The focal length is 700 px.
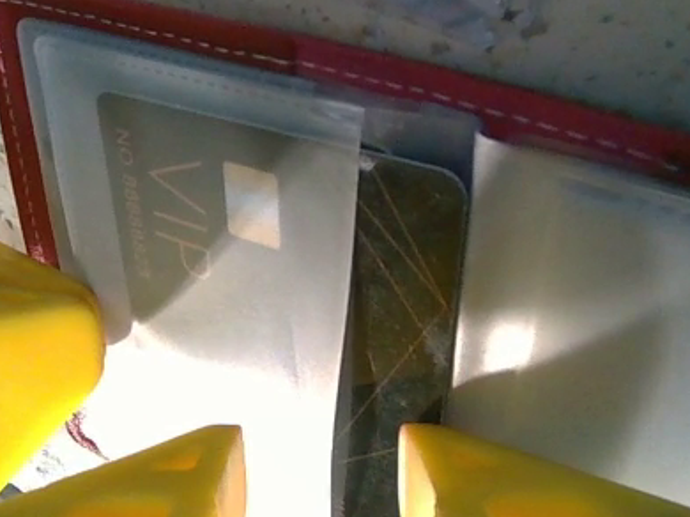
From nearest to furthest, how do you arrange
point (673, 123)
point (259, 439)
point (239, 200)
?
point (673, 123) < point (239, 200) < point (259, 439)

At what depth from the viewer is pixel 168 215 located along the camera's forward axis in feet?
0.316

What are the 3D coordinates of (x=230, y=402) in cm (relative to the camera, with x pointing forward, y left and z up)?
(11.0, 1.8, -2.2)

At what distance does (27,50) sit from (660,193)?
8.7 centimetres

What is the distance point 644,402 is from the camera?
0.231ft

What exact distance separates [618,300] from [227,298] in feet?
0.173

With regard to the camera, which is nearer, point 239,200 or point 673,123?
point 673,123

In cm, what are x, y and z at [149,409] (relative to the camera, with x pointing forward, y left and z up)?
(12.6, 3.5, -2.7)

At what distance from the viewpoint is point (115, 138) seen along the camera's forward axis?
0.095 meters

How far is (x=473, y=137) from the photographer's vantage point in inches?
2.69

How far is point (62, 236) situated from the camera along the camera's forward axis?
11.5 centimetres

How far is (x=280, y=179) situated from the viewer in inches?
3.24

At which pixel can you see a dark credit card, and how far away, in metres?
[406,284], 0.080 metres

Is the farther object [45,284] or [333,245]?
[45,284]

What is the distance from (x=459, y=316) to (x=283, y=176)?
2.6cm

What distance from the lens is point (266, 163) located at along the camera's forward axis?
0.082 meters

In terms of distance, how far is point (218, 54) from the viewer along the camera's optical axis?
8.7cm

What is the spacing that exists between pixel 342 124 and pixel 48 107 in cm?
5.2
